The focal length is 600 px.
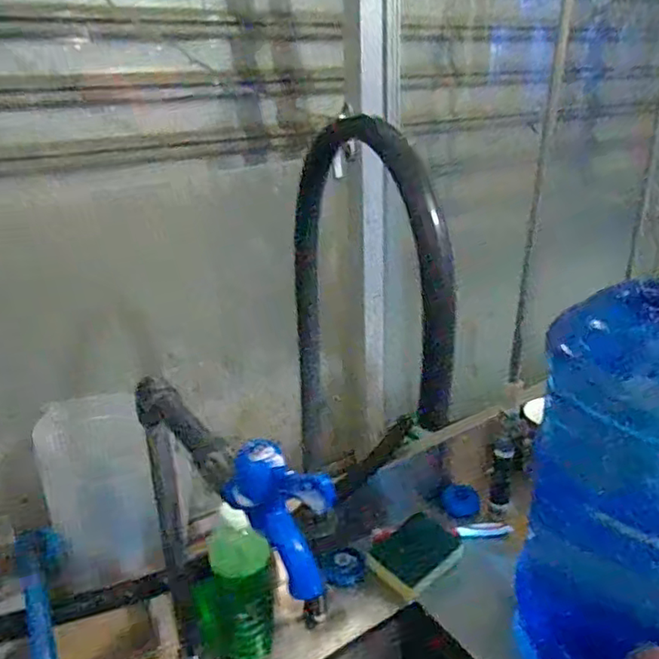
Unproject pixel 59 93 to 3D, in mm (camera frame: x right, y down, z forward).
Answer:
(-345, -302, 765)

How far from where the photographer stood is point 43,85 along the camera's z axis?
0.75 meters

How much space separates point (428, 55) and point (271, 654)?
36.44 inches

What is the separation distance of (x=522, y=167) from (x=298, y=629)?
2.792 ft

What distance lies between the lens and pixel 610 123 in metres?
1.19

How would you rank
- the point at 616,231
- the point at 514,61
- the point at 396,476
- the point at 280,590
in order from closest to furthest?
the point at 280,590 → the point at 396,476 → the point at 514,61 → the point at 616,231

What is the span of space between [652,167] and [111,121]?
96.7cm

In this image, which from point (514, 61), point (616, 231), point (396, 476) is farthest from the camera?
point (616, 231)

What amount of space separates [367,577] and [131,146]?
644 mm

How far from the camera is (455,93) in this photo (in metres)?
1.04

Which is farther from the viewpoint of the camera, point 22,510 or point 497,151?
point 497,151

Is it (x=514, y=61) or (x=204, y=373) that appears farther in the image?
(x=514, y=61)

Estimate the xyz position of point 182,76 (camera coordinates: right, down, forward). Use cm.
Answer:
(-20.1, -34.5, 81.4)

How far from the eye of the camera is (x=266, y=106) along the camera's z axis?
33.66 inches

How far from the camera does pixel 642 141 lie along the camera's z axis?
1143mm

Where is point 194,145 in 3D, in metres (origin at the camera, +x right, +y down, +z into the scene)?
(-0.191, -0.262, 0.847)

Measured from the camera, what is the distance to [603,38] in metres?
1.11

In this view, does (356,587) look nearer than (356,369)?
Yes

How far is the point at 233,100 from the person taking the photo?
84.3 centimetres

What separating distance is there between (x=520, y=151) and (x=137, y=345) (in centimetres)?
75.5

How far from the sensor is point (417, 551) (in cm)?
76.6

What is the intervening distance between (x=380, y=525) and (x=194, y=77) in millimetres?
651

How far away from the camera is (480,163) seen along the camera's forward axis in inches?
43.53
